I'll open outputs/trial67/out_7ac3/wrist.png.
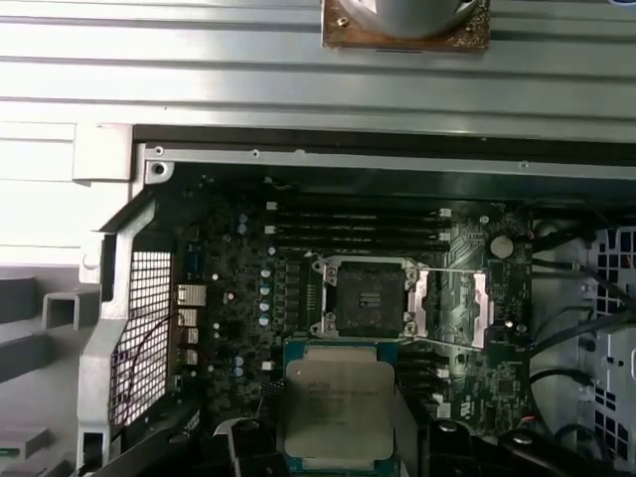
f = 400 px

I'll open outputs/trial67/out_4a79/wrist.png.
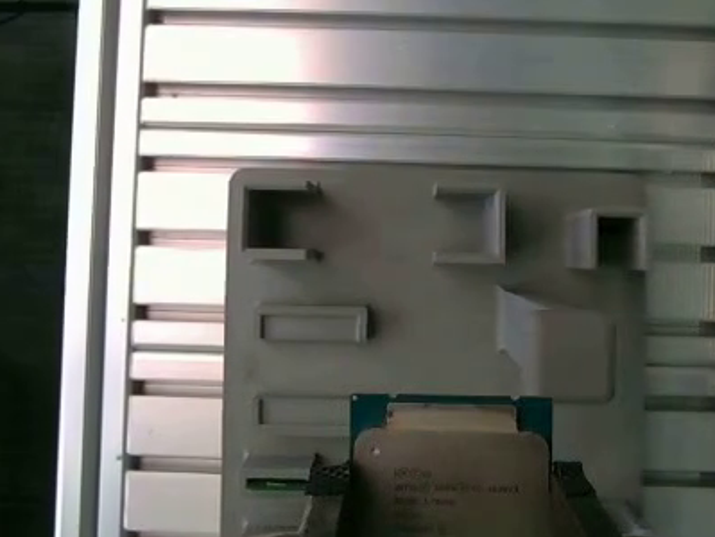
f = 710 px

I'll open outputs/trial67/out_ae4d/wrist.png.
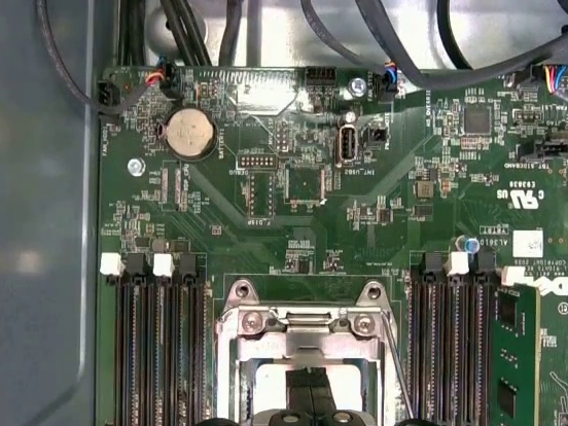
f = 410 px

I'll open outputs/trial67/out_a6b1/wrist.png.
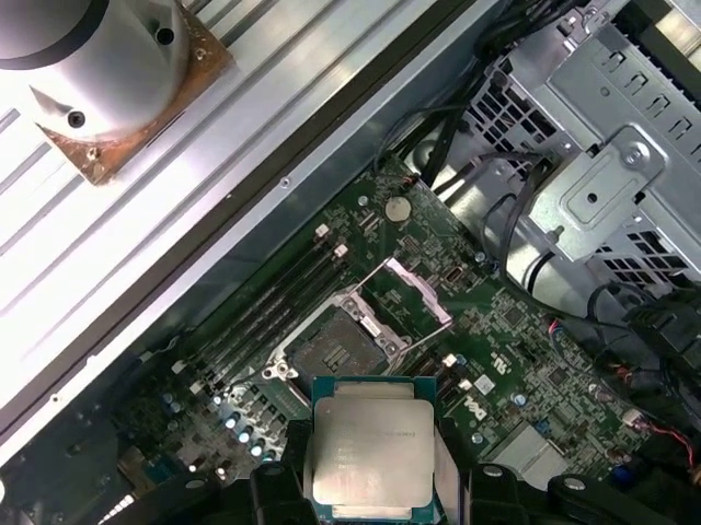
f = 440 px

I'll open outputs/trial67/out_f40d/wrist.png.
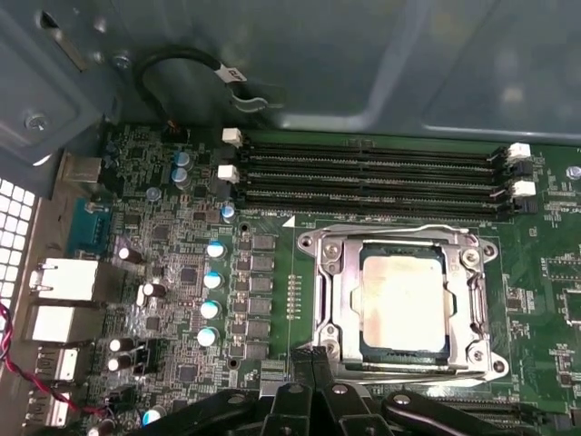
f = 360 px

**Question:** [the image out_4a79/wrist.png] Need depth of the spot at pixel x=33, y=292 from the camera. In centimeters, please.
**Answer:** About 126.0cm

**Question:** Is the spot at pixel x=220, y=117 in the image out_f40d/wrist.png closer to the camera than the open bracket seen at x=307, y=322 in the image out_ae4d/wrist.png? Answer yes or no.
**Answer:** No

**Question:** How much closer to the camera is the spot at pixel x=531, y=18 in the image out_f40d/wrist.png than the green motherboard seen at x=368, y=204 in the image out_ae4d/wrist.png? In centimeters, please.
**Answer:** 5.2cm

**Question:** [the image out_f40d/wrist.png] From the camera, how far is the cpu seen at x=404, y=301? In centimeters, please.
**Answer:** About 17.0cm

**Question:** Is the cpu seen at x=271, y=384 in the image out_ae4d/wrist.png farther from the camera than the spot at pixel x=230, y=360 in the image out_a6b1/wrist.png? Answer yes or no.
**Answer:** No

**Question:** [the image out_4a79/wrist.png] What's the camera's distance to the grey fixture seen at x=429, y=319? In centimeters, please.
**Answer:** About 37.1cm

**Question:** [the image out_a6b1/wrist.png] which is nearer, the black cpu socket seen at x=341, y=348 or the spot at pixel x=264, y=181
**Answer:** The spot at pixel x=264, y=181

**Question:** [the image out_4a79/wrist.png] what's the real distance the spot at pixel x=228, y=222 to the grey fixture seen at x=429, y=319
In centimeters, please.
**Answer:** About 11.6cm

